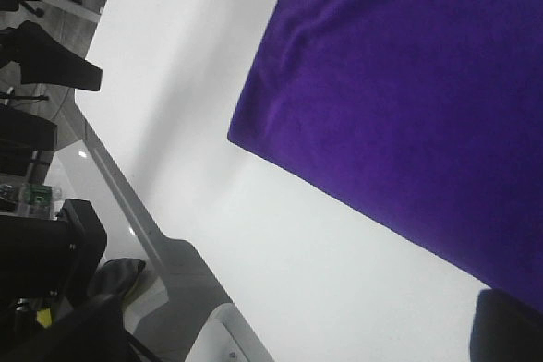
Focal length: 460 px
Sideways distance, fingertips to the towel near (443,120)? Use a full sentence.
The left-right offset of the towel near (443,120) with respect to the end effector is 0.088 meters right.
How much does the wrist need to advance for the fingertips to be even with the towel near (443,120)? Use a full sentence.
The approach depth from the fingertips to the towel near (443,120) is about 0.162 meters.
